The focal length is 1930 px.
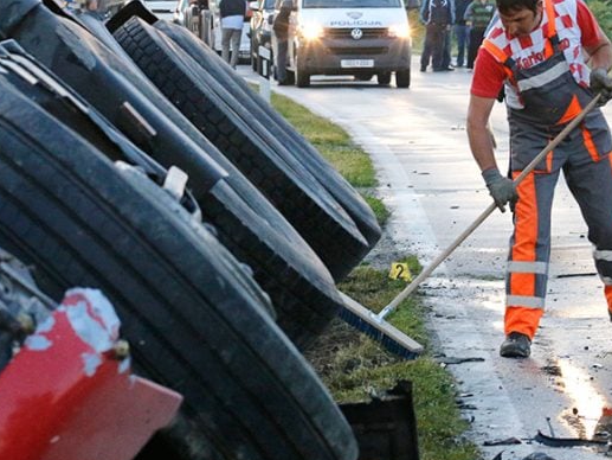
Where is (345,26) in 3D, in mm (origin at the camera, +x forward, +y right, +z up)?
(33341, 674, 3500)

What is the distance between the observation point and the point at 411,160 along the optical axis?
18587 millimetres

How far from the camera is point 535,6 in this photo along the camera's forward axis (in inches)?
364

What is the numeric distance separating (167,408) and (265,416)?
0.49m

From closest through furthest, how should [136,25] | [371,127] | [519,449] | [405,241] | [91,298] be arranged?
[91,298] < [519,449] < [136,25] < [405,241] < [371,127]

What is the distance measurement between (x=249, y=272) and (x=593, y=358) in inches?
175

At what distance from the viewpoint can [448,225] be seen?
1345cm

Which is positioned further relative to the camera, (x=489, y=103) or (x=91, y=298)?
(x=489, y=103)

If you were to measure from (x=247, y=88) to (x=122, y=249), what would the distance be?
5776 millimetres

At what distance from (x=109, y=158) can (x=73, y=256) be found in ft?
1.53

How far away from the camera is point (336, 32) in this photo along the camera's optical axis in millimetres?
33440

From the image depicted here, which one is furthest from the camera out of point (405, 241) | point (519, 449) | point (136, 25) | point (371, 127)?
point (371, 127)

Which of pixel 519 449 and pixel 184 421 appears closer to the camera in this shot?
pixel 184 421

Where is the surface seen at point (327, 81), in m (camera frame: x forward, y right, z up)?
(37.73, 0.42, 2.90)

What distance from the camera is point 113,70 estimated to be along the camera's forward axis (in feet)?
20.0

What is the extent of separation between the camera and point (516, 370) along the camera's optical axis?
8646 millimetres

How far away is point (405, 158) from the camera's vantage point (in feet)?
61.8

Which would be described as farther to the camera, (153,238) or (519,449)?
(519,449)

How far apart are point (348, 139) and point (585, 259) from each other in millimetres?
9036

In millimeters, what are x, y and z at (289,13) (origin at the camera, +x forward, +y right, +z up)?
(34342, -293, 3832)

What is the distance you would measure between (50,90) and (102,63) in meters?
1.06

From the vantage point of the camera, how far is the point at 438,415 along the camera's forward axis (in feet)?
24.8

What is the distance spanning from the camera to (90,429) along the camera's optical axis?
12.4 feet
